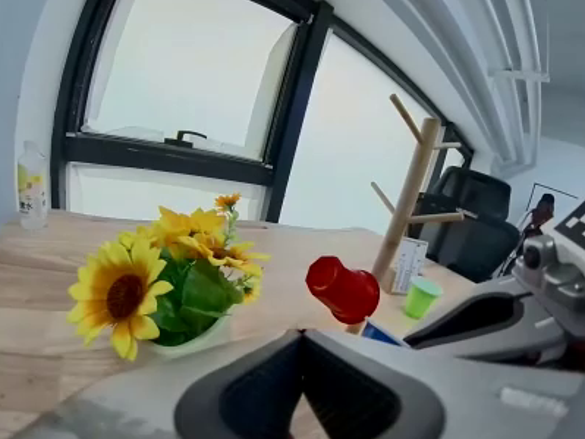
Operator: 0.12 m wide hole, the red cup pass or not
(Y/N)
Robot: Y
